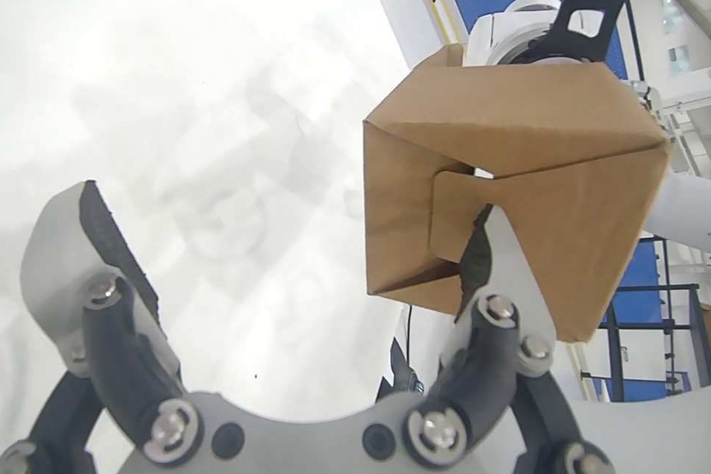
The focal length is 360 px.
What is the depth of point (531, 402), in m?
0.074
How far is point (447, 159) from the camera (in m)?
0.122
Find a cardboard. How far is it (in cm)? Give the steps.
Pixel: (576, 157)
Edges: (364, 152), (645, 216)
Size in pixels = √((645 - 364)² + (216 - 152)²) = 288 px
Physical size ≈ 8.4 cm
Distance from the camera = focal length · physical size / size in pixels = 360 · 8.4 / 288 = 10.5 cm
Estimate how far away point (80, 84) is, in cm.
21.6
